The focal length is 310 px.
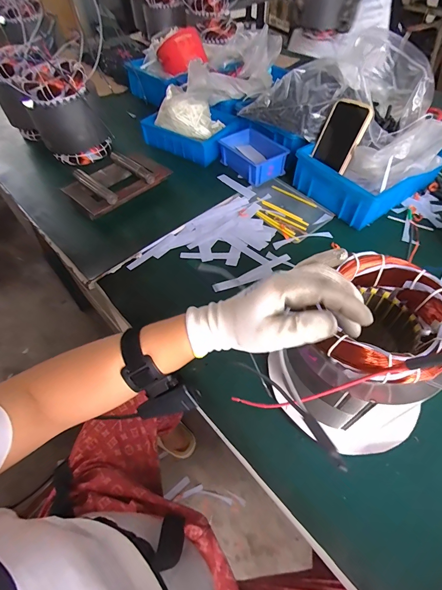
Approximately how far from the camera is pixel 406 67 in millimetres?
628

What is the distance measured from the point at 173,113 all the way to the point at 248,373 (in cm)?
62.8

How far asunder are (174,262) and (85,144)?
461mm

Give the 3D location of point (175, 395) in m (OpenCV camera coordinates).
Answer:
(-0.049, 0.108, 0.334)

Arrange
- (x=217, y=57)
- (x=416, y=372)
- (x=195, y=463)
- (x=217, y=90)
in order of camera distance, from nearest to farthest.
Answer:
(x=416, y=372), (x=217, y=90), (x=217, y=57), (x=195, y=463)

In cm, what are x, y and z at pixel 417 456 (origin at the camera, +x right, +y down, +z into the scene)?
(23.5, 19.3, 37.0)

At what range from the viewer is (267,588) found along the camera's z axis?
50.5 cm

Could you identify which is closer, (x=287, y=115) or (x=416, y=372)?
(x=416, y=372)

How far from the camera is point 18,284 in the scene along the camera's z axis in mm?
1547

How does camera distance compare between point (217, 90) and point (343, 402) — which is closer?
point (343, 402)

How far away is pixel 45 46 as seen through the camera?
713 millimetres

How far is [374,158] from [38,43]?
32.17 inches

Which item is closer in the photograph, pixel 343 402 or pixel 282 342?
pixel 282 342

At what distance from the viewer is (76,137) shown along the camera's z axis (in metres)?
0.77

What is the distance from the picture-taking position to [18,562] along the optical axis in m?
0.21

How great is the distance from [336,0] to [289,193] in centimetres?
92.7

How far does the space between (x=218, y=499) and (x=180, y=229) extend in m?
0.88

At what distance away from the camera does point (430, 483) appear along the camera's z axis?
35.6cm

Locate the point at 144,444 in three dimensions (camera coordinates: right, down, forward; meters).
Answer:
(-0.152, 0.296, 0.613)

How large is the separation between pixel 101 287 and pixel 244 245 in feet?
0.90

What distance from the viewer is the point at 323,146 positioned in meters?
0.64

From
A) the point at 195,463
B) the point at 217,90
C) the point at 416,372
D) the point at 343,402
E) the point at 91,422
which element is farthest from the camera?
the point at 195,463

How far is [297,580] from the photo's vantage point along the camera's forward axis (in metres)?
0.52
